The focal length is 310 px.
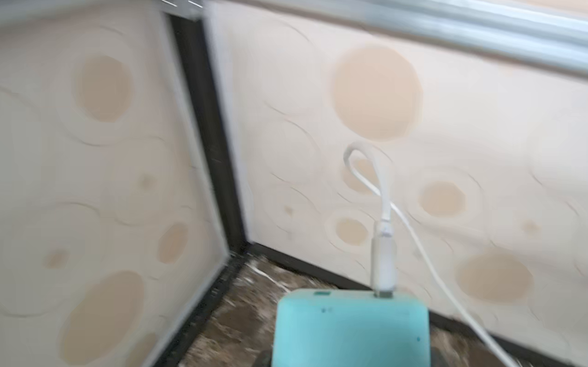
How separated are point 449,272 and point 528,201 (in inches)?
6.71

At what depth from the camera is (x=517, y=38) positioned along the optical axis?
0.721ft

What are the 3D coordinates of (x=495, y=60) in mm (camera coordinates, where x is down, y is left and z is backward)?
(-107, -187, -260)

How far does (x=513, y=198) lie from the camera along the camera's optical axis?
32.9 centimetres

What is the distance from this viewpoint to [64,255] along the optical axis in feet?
1.135

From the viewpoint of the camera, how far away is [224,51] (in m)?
0.396

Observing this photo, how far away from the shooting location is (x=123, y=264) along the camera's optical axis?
41.5 cm

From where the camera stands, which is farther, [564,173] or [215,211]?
[215,211]

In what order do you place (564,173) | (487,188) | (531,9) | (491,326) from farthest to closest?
1. (491,326)
2. (487,188)
3. (564,173)
4. (531,9)

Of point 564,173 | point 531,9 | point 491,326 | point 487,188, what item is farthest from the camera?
point 491,326

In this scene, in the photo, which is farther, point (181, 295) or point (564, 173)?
point (181, 295)

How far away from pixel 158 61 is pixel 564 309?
617 mm

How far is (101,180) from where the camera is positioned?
35.8 cm

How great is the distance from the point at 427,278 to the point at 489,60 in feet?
1.087

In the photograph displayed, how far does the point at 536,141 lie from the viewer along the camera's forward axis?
11.11 inches

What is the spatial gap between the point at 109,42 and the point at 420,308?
35.4 cm

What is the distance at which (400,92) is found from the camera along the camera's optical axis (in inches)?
12.66

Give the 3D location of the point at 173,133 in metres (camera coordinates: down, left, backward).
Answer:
(-0.059, 0.148, -0.429)

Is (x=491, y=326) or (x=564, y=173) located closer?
(x=564, y=173)

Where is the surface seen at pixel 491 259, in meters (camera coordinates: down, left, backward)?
(0.102, -0.282, -0.397)

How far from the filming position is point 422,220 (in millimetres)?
413

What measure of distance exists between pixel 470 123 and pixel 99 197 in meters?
0.397

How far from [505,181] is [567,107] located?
0.096m
